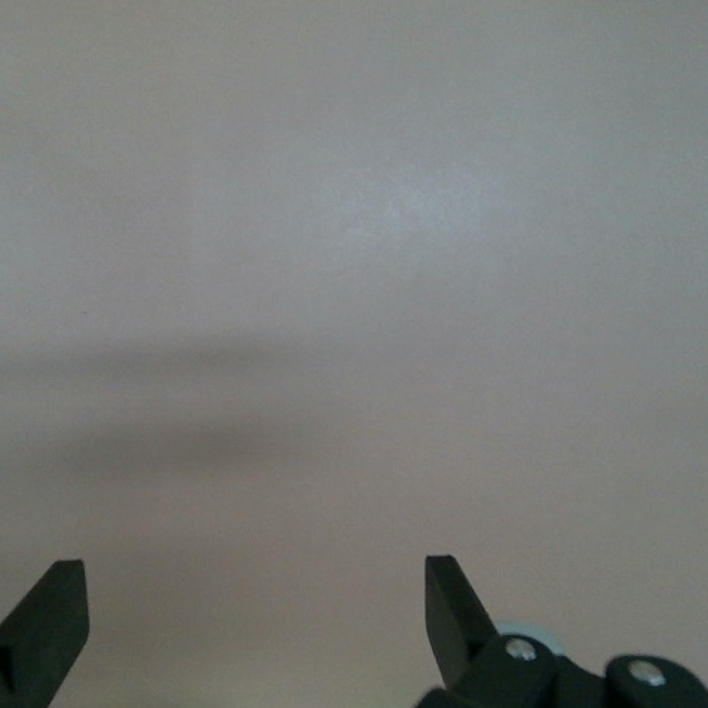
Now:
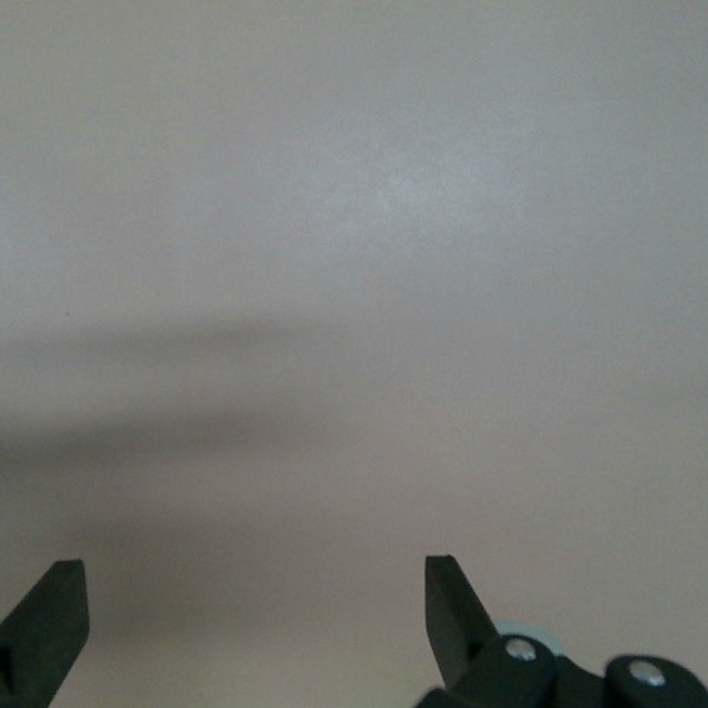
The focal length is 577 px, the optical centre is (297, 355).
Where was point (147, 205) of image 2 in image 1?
[165, 209]
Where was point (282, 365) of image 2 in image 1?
[292, 366]
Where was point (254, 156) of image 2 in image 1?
[269, 164]
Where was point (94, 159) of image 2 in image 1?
[115, 164]
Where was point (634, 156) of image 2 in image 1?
[632, 171]
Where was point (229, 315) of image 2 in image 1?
[241, 316]
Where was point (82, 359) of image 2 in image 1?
[97, 357]
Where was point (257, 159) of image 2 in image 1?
[272, 167]
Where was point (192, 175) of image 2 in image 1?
[209, 181]
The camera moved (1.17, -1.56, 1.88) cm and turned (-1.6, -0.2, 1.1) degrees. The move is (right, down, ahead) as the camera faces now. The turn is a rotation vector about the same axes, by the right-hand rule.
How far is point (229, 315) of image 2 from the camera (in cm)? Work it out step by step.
Match in image 1: (241, 316)
Lens distortion: small
Without the rotation = (241, 316) rotated by (1.6, 0.2, -1.1) degrees = (242, 301)
Shift in y = 301 − 315 = -14 px
Pixels from centre = 301 − 355 = -54 px
Depth = (focal length × move down − pixels from centre × move ahead) ÷ shift = (577 × (-1.56) − (-54) × 1.88) ÷ (-14) = (-900.12 − (-101.52)) ÷ (-14) = -798.6 ÷ (-14) = 57.0 cm
